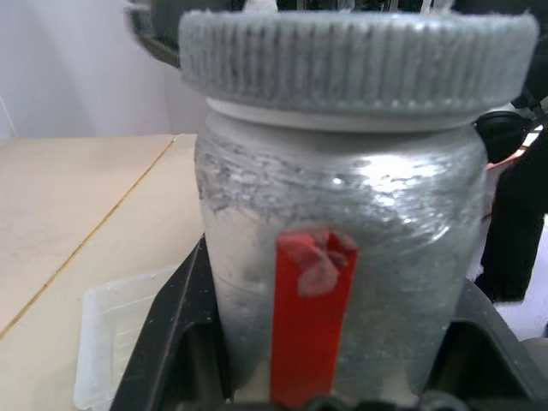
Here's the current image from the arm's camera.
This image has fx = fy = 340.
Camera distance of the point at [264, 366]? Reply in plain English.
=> It's about 2.3 inches away.
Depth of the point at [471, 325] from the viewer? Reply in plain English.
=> 2.3 inches from the camera.
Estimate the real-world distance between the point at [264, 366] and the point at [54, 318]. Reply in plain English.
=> Around 10.7 inches, point to point.
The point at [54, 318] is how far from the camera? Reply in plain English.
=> 10.3 inches from the camera.
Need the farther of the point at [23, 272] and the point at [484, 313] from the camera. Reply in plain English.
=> The point at [23, 272], I'd say.
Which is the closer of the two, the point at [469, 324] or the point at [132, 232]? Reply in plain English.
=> The point at [469, 324] is closer.
